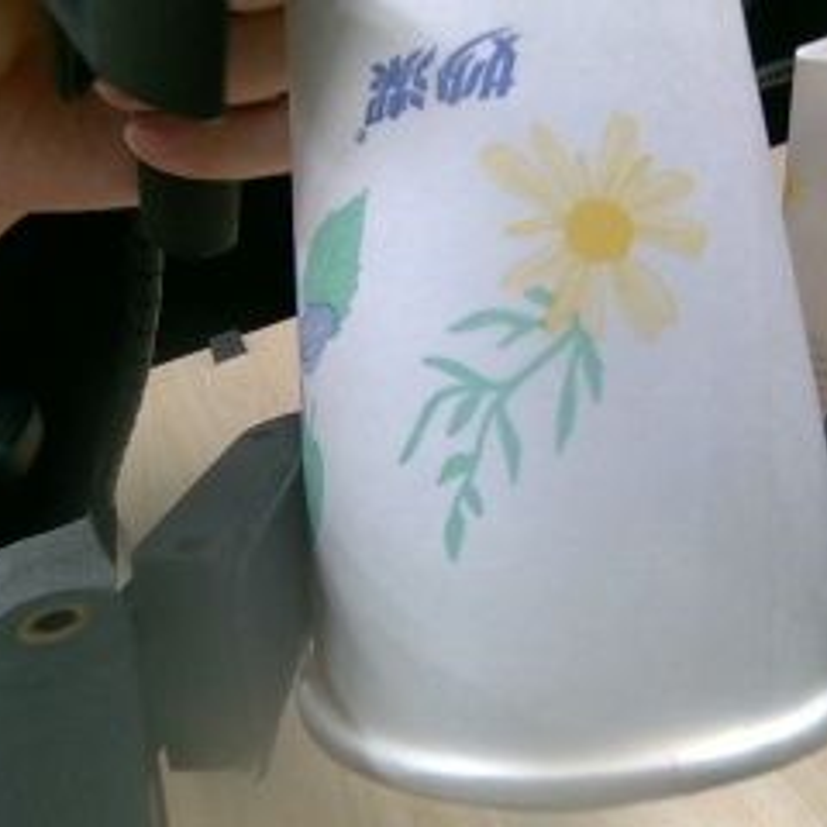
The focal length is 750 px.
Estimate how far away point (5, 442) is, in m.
0.320
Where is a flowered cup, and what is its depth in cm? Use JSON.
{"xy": [594, 642], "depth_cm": 5.4}
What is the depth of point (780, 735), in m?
0.056
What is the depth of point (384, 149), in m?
0.061
